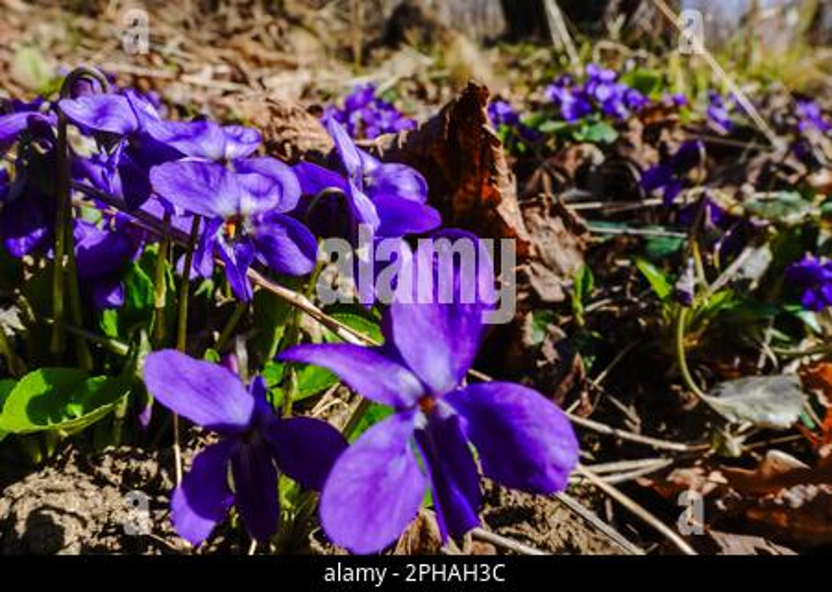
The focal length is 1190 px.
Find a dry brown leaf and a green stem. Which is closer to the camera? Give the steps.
Dry brown leaf: at (489, 191), depth ~ 16.7 cm
Green stem: at (65, 226), depth ~ 12.4 cm
Comparison: 12.4 < 16.7
Answer: green stem
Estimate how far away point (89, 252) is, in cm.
13.2
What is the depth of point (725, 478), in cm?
15.9
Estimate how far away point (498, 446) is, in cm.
10.3
